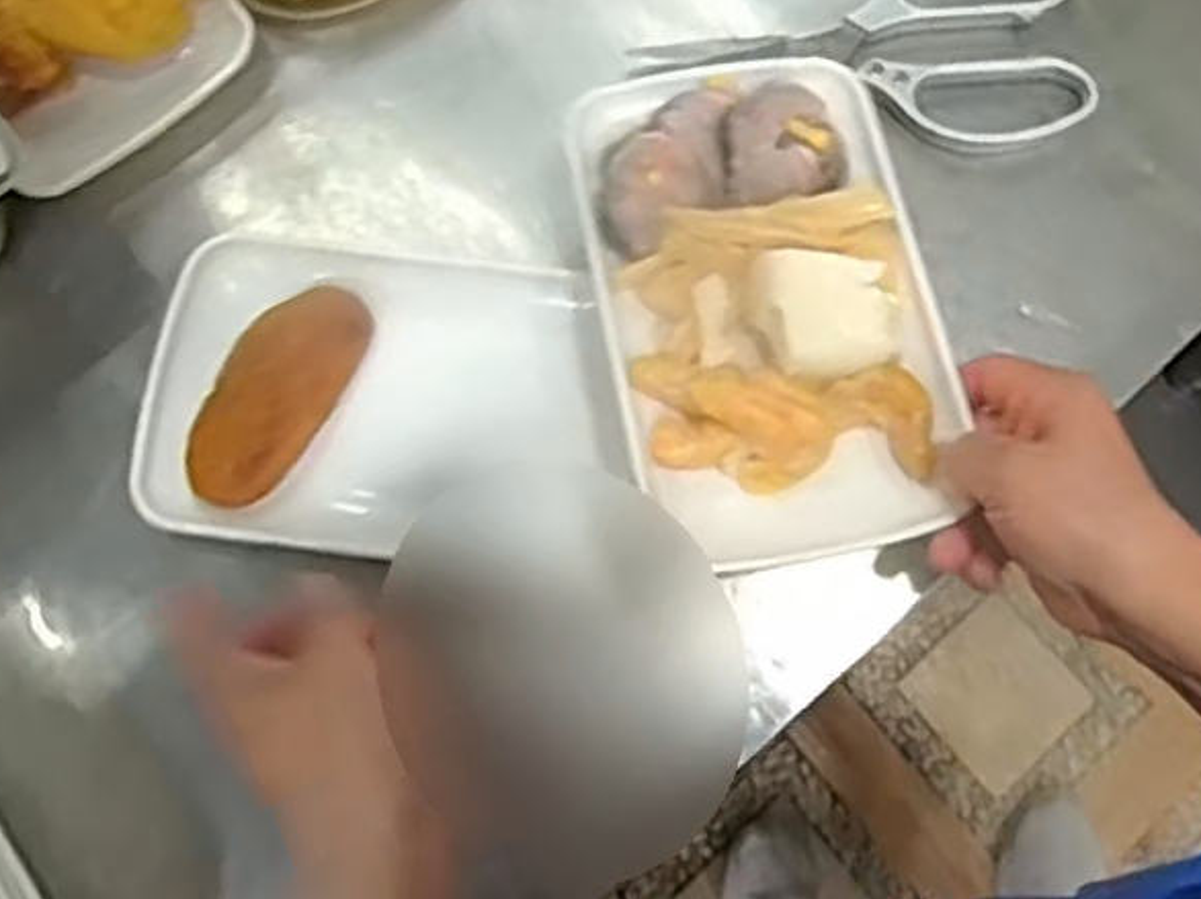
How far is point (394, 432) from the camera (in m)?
0.519
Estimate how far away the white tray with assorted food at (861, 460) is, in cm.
48.8
